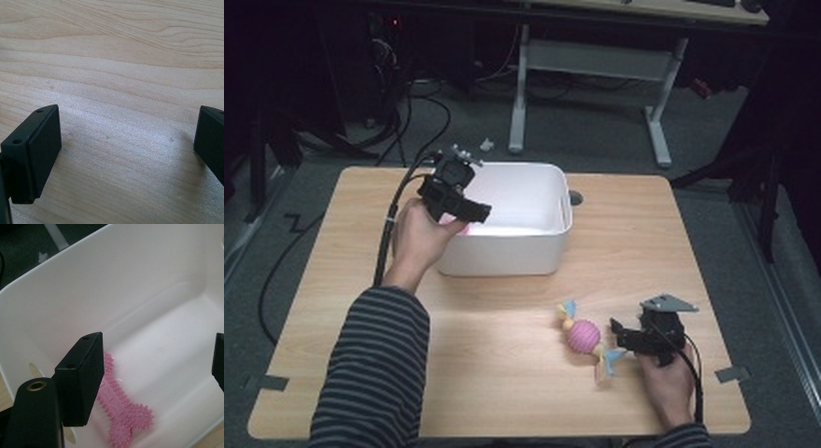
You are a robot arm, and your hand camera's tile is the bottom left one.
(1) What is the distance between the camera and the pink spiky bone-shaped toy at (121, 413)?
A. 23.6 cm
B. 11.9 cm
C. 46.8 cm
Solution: A
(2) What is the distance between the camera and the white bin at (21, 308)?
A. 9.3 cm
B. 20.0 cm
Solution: B
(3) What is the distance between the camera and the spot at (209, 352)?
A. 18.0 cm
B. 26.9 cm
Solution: B
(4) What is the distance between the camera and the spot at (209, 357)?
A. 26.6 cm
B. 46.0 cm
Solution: A
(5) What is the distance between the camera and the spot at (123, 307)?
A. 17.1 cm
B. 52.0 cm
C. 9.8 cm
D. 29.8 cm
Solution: D
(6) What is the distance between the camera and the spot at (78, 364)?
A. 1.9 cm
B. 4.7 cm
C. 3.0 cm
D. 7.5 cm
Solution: D
